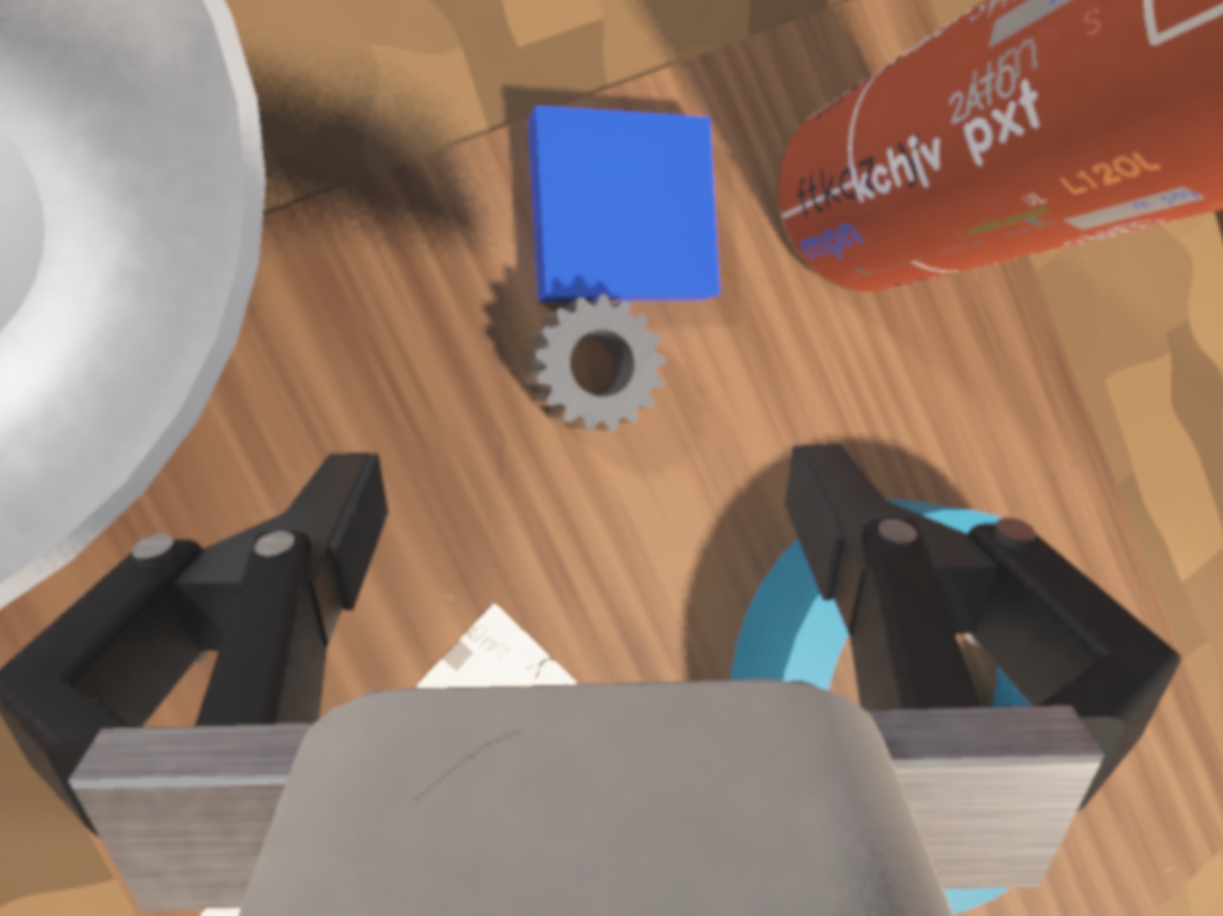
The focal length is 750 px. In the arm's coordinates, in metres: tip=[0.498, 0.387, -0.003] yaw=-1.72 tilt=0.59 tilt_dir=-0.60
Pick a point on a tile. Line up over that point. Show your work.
Tile: pixel (623, 205)
Where the gripper would land: (512, 456)
Error right in the picture ≈ 0.027 m
Error up in the picture ≈ 0.061 m
Picture right, in the arm's axes = (cos(yaw), sin(yaw)) = (cos(-1.72), sin(-1.72)) = (-0.149, -0.989)
Picture up, in the arm's axes = (-sin(yaw), cos(yaw)) = (0.989, -0.149)
Move = error right × picture right + error up × picture up = 0.027 × (-0.149, -0.989) + 0.061 × (0.989, -0.149) = (0.056, -0.036) m
Target = tip + move = (0.498, 0.387) + (0.056, -0.036) = (0.554, 0.351) m
Length of the move = √(0.056² + (-0.036)²) = 0.067 m
Already lined up (within 0.02 m)? 0.067 ≥ 0.02, so no
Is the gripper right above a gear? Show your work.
Gear: pixel (623, 352)
Where the gripper would land: (512, 456)
Error right in the picture ≈ 0.026 m
Error up in the picture ≈ 0.025 m
Picture right, in the arm's axes = (cos(yaw), sin(yaw)) = (cos(-1.72), sin(-1.72)) = (-0.149, -0.989)
Picture up, in the arm's axes = (-sin(yaw), cos(yaw)) = (0.989, -0.149)
Move = error right × picture right + error up × picture up = 0.026 × (-0.149, -0.989) + 0.025 × (0.989, -0.149) = (0.021, -0.029) m
Target = tip + move = (0.498, 0.387) + (0.021, -0.029) = (0.519, 0.358) m
Length of the move = √(0.021² + (-0.029)²) = 0.036 m
Lined up (within 0.02 m)? 0.036 ≥ 0.02, so no
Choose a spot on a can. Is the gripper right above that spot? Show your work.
Can: pixel (1069, 99)
Where the gripper would land: (512, 456)
Error right in the picture ≈ 0.074 m
Error up in the picture ≈ 0.060 m
Picture right, in the arm's axes = (cos(yaw), sin(yaw)) = (cos(-1.72), sin(-1.72)) = (-0.149, -0.989)
Picture up, in the arm's axes = (-sin(yaw), cos(yaw)) = (0.989, -0.149)
Move = error right × picture right + error up × picture up = 0.074 × (-0.149, -0.989) + 0.060 × (0.989, -0.149) = (0.048, -0.082) m
Target = tip + move = (0.498, 0.387) + (0.048, -0.082) = (0.546, 0.305) m
Length of the move = √(0.048² + (-0.082)²) = 0.095 m
Lined up (within 0.02 m)? 0.095 ≥ 0.02, so no
